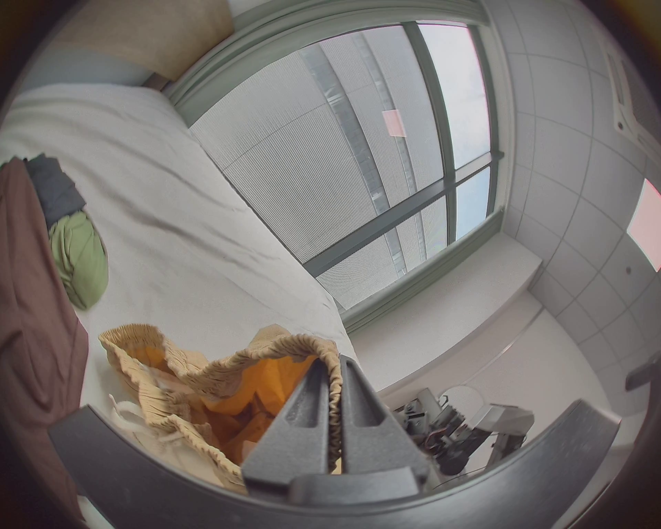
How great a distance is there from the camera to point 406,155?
125.9 centimetres

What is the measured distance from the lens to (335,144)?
3.486 ft

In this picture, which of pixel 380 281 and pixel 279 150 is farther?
pixel 380 281

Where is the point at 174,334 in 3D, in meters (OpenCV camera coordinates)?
(-0.269, 0.120, 0.234)

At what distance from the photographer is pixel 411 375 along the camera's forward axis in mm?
1696

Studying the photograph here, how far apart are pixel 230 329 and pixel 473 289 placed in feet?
8.215

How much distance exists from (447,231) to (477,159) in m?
0.925

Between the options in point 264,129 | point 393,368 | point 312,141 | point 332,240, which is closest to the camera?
point 264,129

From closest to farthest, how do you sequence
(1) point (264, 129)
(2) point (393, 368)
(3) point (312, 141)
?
(1) point (264, 129) < (3) point (312, 141) < (2) point (393, 368)

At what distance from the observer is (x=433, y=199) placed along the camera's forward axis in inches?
56.59

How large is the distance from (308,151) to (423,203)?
1.068m

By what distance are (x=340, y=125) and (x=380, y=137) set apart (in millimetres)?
331

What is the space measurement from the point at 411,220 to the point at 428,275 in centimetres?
77.7

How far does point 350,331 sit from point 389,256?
1.016 meters

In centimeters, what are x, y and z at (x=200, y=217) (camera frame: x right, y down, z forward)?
(-40.5, -14.8, 47.2)

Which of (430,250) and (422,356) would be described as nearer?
(422,356)

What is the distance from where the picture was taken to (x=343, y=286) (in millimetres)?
1775

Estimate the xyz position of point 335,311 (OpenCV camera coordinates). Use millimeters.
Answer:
(44, 401, 1507)

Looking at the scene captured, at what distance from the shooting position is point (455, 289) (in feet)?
6.423

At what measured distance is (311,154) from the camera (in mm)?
1055

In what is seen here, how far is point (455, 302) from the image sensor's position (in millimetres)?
1868

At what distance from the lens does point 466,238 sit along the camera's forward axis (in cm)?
185.1

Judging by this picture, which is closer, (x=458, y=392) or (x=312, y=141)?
(x=312, y=141)
